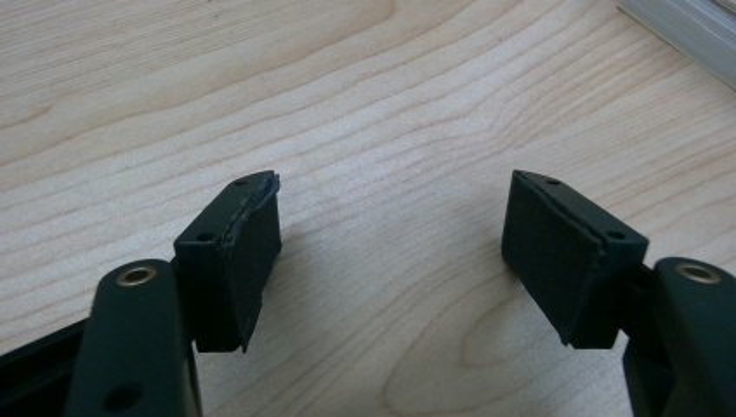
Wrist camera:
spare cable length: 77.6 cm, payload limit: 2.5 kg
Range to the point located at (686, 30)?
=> 137 mm
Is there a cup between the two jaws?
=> No, nothing's there.
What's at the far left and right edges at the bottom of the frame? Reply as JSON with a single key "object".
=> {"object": "black robot gripper fingers"}
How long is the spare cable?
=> 77.6 cm
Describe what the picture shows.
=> A black two-finger gripper is open above a light wood-grain surface, with part of a pale grey-white object in the top right corner.
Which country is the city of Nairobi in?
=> Kenya
